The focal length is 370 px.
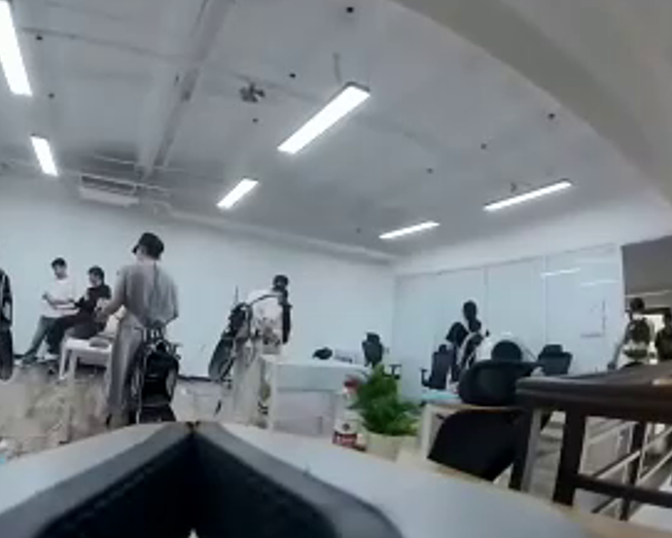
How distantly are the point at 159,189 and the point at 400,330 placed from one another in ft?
16.520

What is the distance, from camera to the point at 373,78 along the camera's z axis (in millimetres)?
3899

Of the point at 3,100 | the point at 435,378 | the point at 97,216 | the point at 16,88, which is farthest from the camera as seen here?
the point at 435,378

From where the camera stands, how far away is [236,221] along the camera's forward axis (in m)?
6.291

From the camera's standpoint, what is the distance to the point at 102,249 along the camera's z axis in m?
5.163

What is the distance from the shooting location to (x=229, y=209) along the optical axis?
6238 millimetres

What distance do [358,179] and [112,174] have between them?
4124 millimetres

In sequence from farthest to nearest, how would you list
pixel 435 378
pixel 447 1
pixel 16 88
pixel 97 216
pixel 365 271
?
pixel 365 271 → pixel 435 378 → pixel 97 216 → pixel 16 88 → pixel 447 1

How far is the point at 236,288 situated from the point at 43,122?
4022 mm

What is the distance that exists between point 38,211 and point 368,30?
17.621ft

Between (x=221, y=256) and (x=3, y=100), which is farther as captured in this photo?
(x=221, y=256)

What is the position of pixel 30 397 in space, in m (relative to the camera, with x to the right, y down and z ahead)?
(-3.020, 1.453, 2.938)

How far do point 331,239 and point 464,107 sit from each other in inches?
134.88

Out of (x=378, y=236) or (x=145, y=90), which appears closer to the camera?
(x=145, y=90)

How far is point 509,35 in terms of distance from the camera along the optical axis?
1.322 metres

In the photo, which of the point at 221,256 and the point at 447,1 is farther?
the point at 221,256

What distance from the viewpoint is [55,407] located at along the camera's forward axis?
9.496 ft

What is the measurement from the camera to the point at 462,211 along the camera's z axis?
692.5 centimetres

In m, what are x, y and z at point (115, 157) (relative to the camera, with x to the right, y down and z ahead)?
(-3.336, -1.769, 4.980)

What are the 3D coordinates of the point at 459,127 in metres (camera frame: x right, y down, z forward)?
(1.667, -1.767, 4.899)

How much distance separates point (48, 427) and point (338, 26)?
435.8 cm

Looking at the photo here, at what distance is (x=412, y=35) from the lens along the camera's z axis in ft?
10.734

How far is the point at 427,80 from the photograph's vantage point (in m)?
3.936
